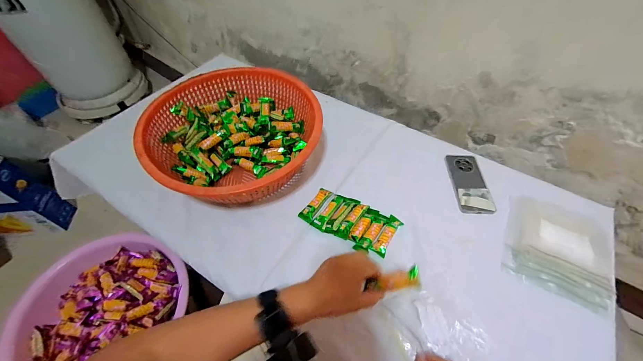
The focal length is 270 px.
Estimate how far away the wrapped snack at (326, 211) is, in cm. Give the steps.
Edges: (340, 195), (314, 227)
Actual size ≈ 8.5 cm
Size in pixels = √((340 − 314)² + (227 − 195)²) = 41 px
Depth = focal length × actual size ÷ size in pixels = 270 × 8.5 ÷ 41 = 56.0 cm
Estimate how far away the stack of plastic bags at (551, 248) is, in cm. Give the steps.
Edges: (506, 229), (614, 278)
Actual size ≈ 23.1 cm
Size in pixels = √((614 − 506)² + (278 − 229)²) = 119 px
Depth = focal length × actual size ÷ size in pixels = 270 × 23.1 ÷ 119 = 52.4 cm
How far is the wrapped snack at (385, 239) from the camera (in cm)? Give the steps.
Edges: (397, 218), (376, 254)
Actual size ≈ 8.2 cm
Size in pixels = √((397 − 376)² + (254 − 218)²) = 42 px
Depth = focal length × actual size ÷ size in pixels = 270 × 8.2 ÷ 42 = 52.7 cm
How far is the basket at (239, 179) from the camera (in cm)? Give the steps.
Edges: (133, 135), (322, 135)
Actual size ≈ 42.4 cm
Size in pixels = 322 − 133 = 189 px
Depth = focal length × actual size ÷ size in pixels = 270 × 42.4 ÷ 189 = 60.6 cm
